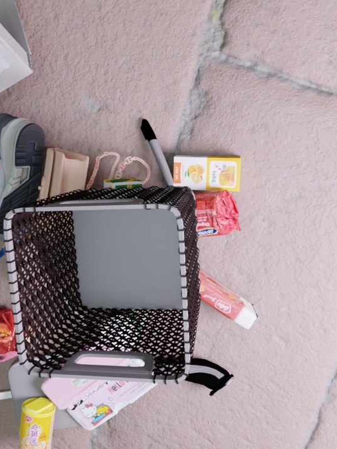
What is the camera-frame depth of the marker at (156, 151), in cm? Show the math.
Edges: (141, 119), (172, 186)
Real span across the line of sight ≈ 13.2 cm
Apparent span = sqrt((172 - 141)^2 + (186 - 119)^2) = 74 px
Focal length ≈ 570 px
Depth = focal length * real span / apparent span = 570 * 13.2 / 74 = 101.7 cm
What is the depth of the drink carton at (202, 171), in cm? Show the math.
Edges: (172, 173), (240, 174)
Real span across the line of sight ≈ 12.0 cm
Apparent span = sqrt((240 - 172)^2 + (174 - 173)^2) = 68 px
Depth = focal length * real span / apparent span = 570 * 12.0 / 68 = 100.6 cm
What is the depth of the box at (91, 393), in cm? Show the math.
Edges: (60, 410), (141, 358)
Real span across the line of sight ≈ 19.0 cm
Apparent span = sqrt((141 - 60)^2 + (410 - 358)^2) = 96 px
Depth = focal length * real span / apparent span = 570 * 19.0 / 96 = 112.8 cm
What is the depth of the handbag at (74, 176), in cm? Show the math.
Edges: (38, 186), (150, 170)
Real span across the line of sight ≈ 21.3 cm
Apparent span = sqrt((150 - 38)^2 + (186 - 170)^2) = 113 px
Depth = focal length * real span / apparent span = 570 * 21.3 / 113 = 107.4 cm
